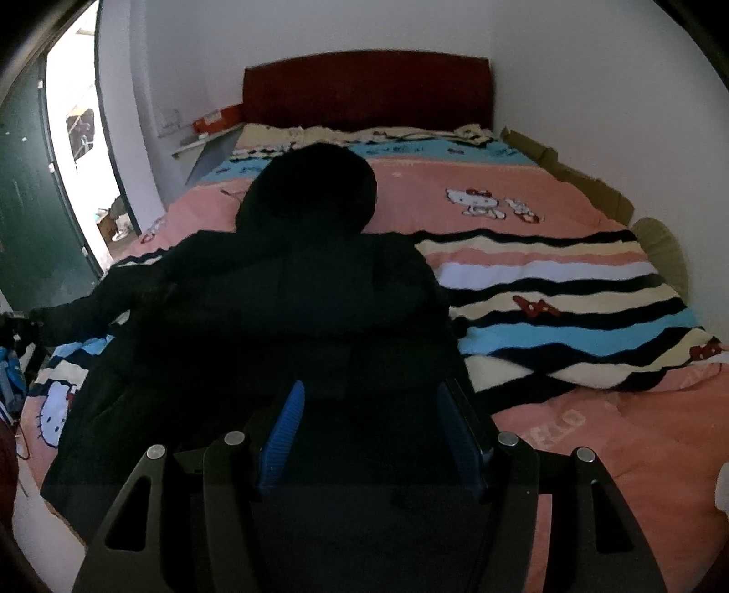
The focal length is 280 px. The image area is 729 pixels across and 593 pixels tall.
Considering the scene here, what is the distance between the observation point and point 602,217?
1.808ft

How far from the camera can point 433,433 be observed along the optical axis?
19.6 cm

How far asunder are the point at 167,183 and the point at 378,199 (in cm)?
121.1

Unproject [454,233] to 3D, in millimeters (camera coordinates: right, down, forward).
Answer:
(168, -159, 546)

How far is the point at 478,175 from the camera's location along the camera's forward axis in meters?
0.824

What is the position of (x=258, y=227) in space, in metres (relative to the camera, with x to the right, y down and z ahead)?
(-0.204, -0.149, 0.458)

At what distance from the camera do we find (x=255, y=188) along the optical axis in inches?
19.26

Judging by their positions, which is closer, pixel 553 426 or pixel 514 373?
pixel 553 426

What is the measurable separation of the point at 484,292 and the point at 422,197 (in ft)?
1.259

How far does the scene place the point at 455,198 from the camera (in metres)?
0.685

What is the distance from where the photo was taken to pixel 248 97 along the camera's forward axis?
1.170 meters

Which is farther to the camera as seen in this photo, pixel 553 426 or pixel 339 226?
pixel 339 226

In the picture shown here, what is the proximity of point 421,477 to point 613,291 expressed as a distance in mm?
488

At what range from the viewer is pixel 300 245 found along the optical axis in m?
0.444

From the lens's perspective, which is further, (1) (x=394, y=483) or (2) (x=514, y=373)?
(2) (x=514, y=373)

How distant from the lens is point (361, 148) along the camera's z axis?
3.508 ft

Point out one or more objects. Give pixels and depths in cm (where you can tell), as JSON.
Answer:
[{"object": "green door", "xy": [28, 205]}, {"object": "dark red headboard", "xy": [365, 91], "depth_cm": 120.0}, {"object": "large black hooded jacket", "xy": [296, 292]}]

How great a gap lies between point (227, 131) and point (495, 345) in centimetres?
167.9
